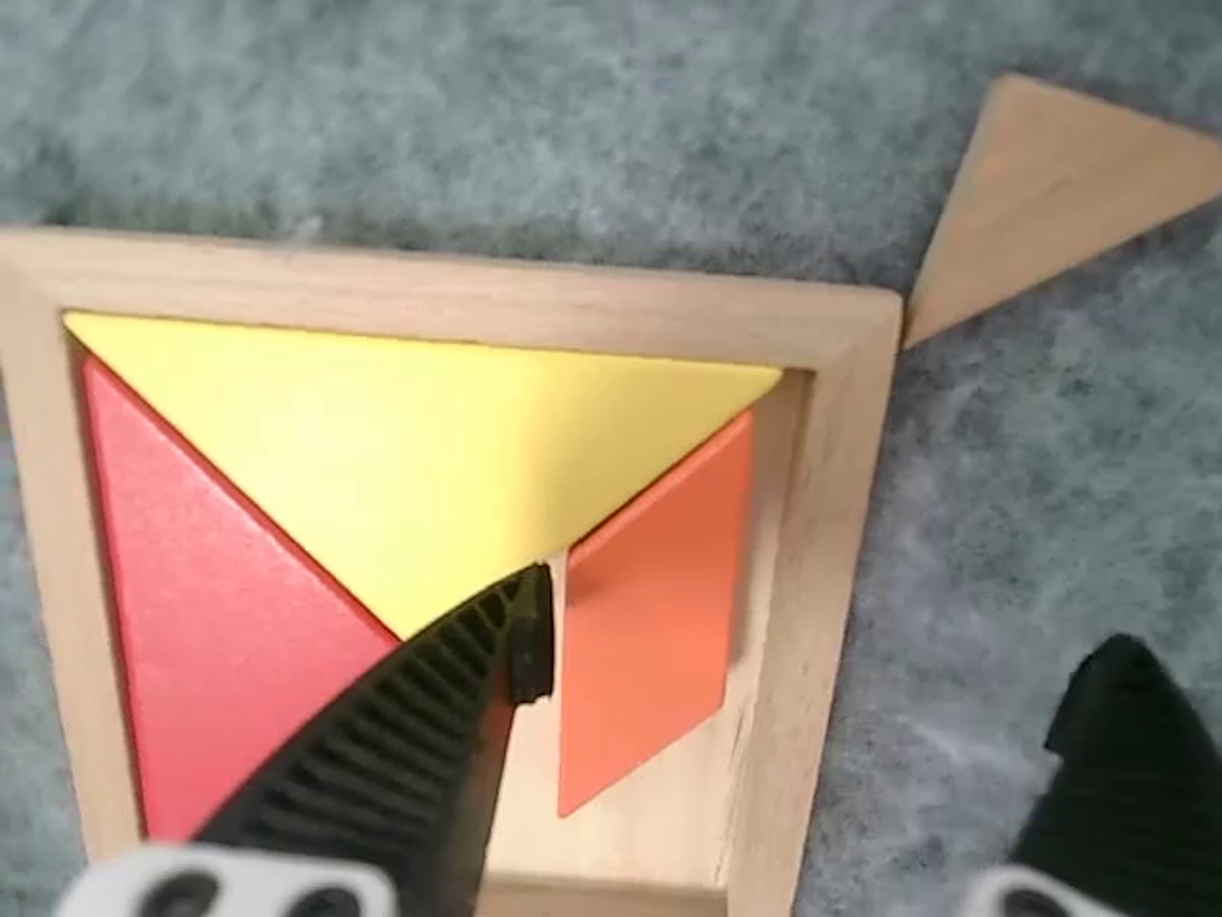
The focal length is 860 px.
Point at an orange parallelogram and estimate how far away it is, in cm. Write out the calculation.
Location: (650, 633)
Edges: (565, 601), (736, 621)
Apparent size = √((736 − 565)² + (621 − 601)²) = 172 px
True size ≈ 2.6 cm
Depth = focal length × true size / apparent size = 860 × 2.6 / 172 = 13.0 cm
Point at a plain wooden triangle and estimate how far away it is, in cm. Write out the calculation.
Location: (1041, 190)
Edges: (989, 92), (1073, 266)
Apparent size = √((1073 − 989)² + (266 − 92)²) = 193 px
True size ≈ 2.4 cm
Depth = focal length × true size / apparent size = 860 × 2.4 / 193 = 10.7 cm
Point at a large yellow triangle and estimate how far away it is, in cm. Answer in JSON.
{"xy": [421, 447], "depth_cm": 12.2}
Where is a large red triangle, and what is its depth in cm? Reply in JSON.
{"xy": [210, 593], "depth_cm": 13.2}
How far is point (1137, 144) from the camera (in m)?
0.106
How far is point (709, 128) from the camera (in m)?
0.116
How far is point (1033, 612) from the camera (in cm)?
13.8
